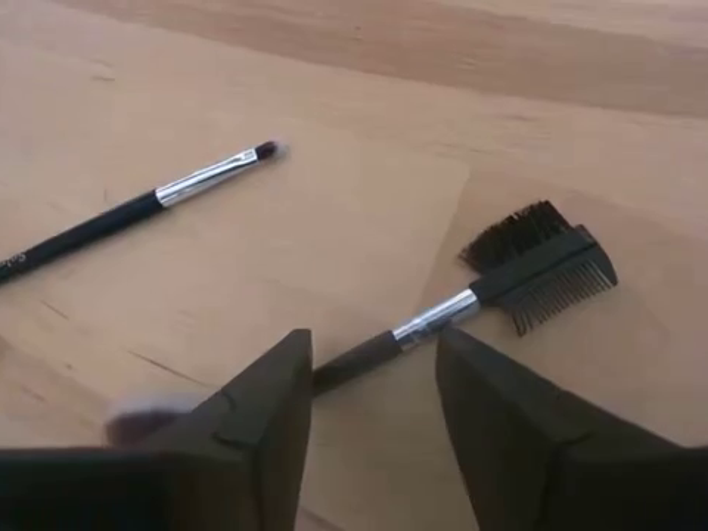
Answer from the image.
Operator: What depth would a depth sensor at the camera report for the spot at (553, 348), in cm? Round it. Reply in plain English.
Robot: About 11 centimetres from the camera.
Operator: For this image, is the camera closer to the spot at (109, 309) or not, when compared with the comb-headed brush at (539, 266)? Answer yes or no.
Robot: No.
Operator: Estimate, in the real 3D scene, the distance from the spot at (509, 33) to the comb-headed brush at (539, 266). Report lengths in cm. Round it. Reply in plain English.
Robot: Estimated: 7 centimetres.
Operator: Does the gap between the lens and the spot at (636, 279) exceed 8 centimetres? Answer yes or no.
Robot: Yes.
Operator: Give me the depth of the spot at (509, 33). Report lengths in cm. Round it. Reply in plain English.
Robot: Approximately 13 centimetres.
